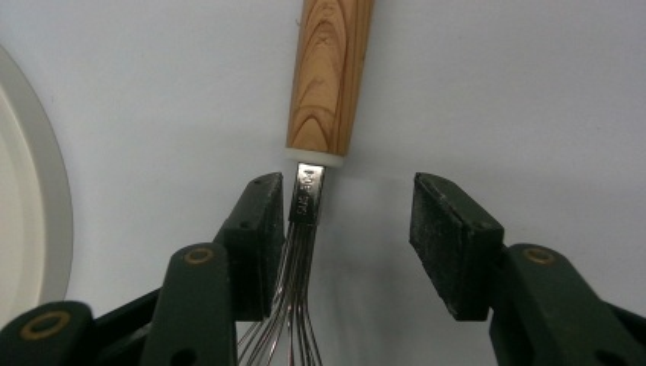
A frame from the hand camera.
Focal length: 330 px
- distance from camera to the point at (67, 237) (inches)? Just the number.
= 5.7
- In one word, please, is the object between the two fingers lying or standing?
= Lying
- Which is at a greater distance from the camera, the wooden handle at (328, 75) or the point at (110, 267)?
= point at (110, 267)
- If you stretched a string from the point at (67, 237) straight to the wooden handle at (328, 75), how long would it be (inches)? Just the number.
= 5.2
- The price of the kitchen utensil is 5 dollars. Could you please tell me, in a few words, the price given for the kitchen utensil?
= 5 dollars
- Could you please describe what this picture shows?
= A whisk with a wooden handle lies on a white surface between two black gripper fingers, with part of a pale round object at the left edge.
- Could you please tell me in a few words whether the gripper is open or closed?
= The gripper is open.
